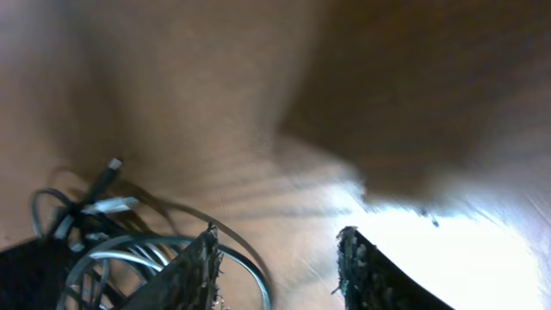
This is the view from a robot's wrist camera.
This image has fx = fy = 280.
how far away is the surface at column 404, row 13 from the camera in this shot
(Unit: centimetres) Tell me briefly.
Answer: About 8.5 cm from the camera.
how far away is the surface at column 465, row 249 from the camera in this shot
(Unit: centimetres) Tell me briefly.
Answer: About 9.8 cm from the camera.
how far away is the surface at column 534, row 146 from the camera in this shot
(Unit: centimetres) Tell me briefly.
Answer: About 8.1 cm from the camera.
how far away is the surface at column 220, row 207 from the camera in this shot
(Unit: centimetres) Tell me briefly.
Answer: About 14.8 cm from the camera.
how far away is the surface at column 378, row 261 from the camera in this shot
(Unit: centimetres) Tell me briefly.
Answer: About 7.1 cm from the camera.
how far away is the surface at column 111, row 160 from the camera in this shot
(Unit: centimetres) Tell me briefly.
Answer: About 18.0 cm from the camera.
